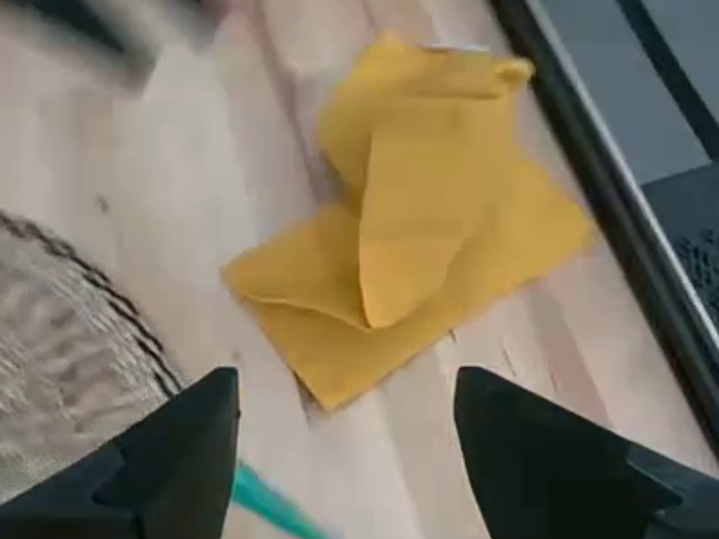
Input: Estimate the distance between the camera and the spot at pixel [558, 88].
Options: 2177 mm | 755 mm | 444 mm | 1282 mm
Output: 444 mm
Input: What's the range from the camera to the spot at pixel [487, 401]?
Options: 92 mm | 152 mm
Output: 92 mm
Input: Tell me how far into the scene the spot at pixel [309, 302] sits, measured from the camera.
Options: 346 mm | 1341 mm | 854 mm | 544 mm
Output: 346 mm
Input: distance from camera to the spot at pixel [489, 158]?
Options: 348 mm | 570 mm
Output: 348 mm
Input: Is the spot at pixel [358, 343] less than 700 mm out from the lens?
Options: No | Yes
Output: Yes
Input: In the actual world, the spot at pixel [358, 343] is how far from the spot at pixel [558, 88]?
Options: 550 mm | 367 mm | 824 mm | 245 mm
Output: 245 mm
